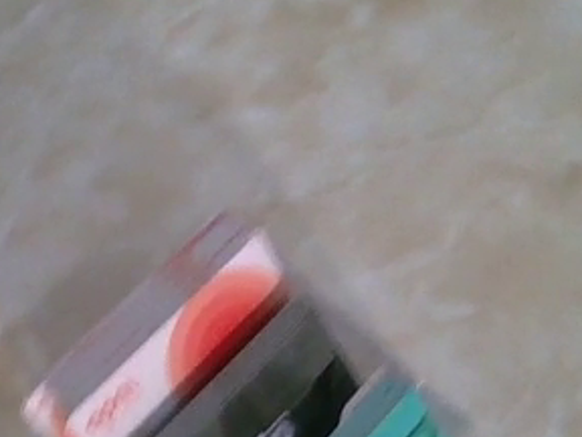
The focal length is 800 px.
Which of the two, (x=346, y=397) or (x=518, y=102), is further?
(x=518, y=102)

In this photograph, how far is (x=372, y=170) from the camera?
0.373 meters

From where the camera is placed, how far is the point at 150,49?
0.414 metres

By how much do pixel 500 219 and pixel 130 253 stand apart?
158 millimetres

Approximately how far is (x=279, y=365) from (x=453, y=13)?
9.41 inches

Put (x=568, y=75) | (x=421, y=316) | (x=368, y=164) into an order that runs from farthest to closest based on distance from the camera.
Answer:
1. (x=568, y=75)
2. (x=368, y=164)
3. (x=421, y=316)

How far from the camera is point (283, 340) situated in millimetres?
256

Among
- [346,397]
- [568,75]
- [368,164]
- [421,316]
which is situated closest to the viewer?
[346,397]

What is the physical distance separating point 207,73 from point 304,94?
49 mm

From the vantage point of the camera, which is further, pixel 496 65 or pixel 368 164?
pixel 496 65

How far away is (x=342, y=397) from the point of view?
274 mm

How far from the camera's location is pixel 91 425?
230 mm

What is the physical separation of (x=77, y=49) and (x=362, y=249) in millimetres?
185

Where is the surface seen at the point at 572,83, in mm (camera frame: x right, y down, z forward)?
(125, -59, 401)

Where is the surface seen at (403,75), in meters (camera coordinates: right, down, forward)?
(0.051, -0.066, 0.404)

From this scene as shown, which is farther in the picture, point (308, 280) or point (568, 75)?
point (568, 75)

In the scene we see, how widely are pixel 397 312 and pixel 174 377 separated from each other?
117 millimetres

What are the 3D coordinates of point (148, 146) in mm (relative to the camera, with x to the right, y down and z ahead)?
(-68, -34, 380)

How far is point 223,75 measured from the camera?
404 millimetres

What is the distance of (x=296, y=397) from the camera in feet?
0.854

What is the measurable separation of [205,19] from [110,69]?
0.187ft

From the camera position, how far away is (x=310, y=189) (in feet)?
1.205

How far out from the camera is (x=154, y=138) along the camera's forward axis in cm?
38.2
